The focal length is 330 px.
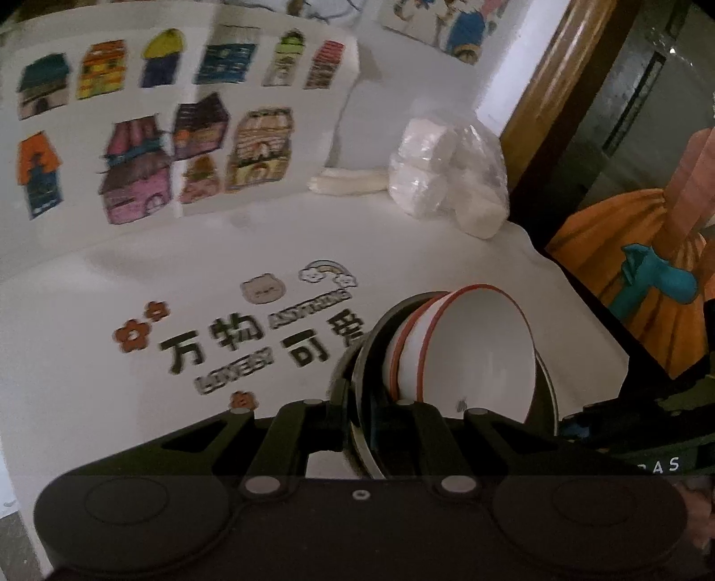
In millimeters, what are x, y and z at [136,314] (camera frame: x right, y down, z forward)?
(-185, 6, 232)

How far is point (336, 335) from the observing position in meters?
0.291

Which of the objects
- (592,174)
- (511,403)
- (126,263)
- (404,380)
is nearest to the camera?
(404,380)

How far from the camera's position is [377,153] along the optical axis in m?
0.465

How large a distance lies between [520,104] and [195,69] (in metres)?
0.534

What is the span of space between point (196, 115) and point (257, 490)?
1.040 ft

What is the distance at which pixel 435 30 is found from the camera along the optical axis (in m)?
0.328

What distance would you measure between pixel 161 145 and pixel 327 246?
0.208 m

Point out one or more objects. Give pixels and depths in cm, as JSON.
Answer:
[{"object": "desk", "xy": [133, 424], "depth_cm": 18.0}, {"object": "dark plate", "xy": [547, 393], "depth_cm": 16.8}]

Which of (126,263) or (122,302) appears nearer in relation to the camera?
(122,302)

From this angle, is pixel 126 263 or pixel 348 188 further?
pixel 348 188

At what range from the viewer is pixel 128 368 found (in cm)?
20.3

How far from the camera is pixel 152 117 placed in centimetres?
21.7

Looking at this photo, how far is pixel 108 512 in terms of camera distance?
0.040m

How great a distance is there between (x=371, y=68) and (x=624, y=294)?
31.32 inches

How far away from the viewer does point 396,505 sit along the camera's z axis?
5.3 cm

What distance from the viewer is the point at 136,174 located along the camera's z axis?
0.247 meters

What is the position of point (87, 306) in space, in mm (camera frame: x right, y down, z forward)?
(-233, -1, 215)
